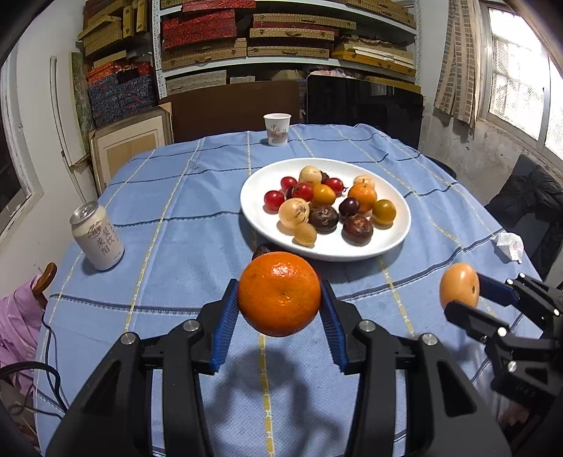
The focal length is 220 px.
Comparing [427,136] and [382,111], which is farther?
[427,136]

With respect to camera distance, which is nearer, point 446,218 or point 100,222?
point 100,222

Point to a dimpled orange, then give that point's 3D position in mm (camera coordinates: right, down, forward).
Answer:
[279,293], at (1, 29, 98)

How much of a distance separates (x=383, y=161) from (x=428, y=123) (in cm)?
147.0

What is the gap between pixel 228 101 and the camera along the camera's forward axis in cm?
113.3

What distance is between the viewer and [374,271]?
0.797ft

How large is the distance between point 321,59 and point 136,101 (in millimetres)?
1264

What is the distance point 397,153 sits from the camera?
529mm

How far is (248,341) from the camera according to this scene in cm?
18.6

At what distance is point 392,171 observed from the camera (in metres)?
0.440

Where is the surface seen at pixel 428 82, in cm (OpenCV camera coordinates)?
(120.5, -119.7, 110.1)

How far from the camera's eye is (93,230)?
20.5 centimetres

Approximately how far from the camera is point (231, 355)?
0.175 m

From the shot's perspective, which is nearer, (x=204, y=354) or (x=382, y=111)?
(x=204, y=354)

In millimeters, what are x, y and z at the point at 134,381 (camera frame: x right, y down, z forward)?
(-47, 49, 46)

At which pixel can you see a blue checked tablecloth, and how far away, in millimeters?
(175,218), 327 millimeters

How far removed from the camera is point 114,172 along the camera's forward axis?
3.626ft

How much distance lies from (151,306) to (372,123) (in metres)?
1.596

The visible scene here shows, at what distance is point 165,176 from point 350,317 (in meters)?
0.492
